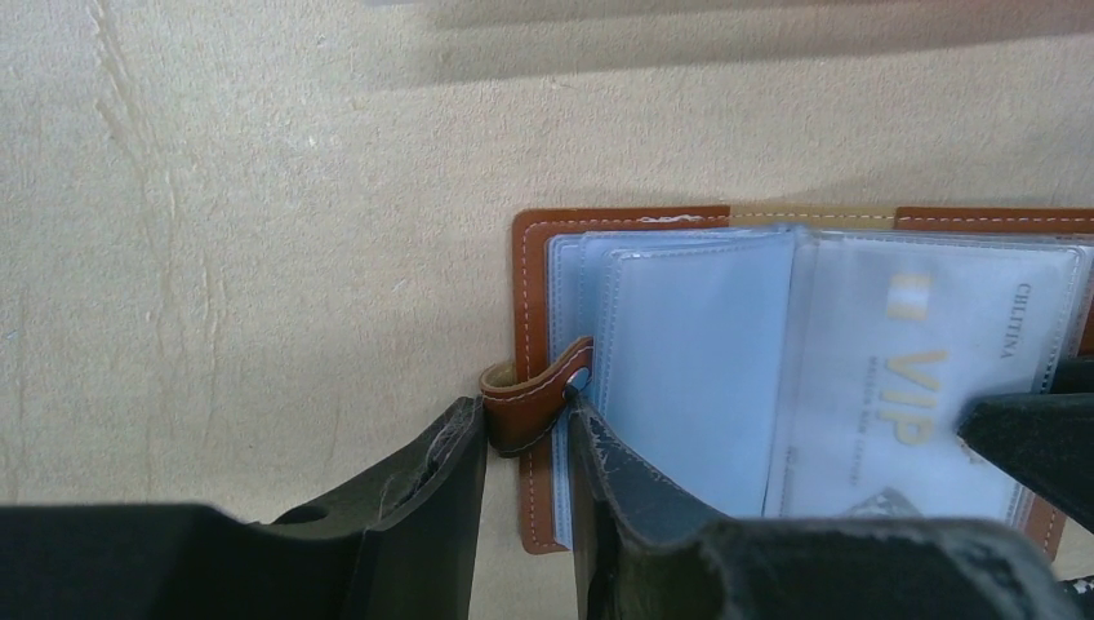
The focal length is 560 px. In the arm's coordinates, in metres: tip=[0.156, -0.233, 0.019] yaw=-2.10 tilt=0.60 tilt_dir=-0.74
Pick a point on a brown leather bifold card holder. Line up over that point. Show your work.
Brown leather bifold card holder: pixel (529, 416)
Going straight down, the gripper lands at: (526, 409)
Error right in the image ≈ 0.000 m
Error up in the image ≈ 0.002 m
Image right, in the arm's axes = (cos(yaw), sin(yaw)) = (cos(-2.10), sin(-2.10)) = (-0.505, -0.863)
Image up, in the arm's axes = (-sin(yaw), cos(yaw)) = (0.863, -0.505)
Move = error right · image right + error up · image up = 0.000 · (-0.505, -0.863) + 0.002 · (0.863, -0.505) = (0.002, -0.001) m
Target = tip + move = (0.156, -0.233) + (0.002, -0.001) = (0.158, -0.234) m
Distance to move = √(0.002² + (-0.001)²) = 0.002 m
Lined up to begin with (within 0.02 m)? 0.002 < 0.02, so yes
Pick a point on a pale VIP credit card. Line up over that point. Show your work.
Pale VIP credit card: pixel (932, 322)
Going straight down, the gripper lands at: (526, 409)
Error right in the image ≈ 0.097 m
Error up in the image ≈ 0.027 m
Image right, in the arm's axes = (cos(yaw), sin(yaw)) = (cos(-2.10), sin(-2.10)) = (-0.505, -0.863)
Image up, in the arm's axes = (-sin(yaw), cos(yaw)) = (0.863, -0.505)
Move = error right · image right + error up · image up = 0.097 · (-0.505, -0.863) + 0.027 · (0.863, -0.505) = (-0.026, -0.097) m
Target = tip + move = (0.156, -0.233) + (-0.026, -0.097) = (0.130, -0.330) m
Distance to move = √((-0.026)² + (-0.097)²) = 0.100 m
Lined up to begin with (within 0.02 m)? 0.100 ≥ 0.02, so no
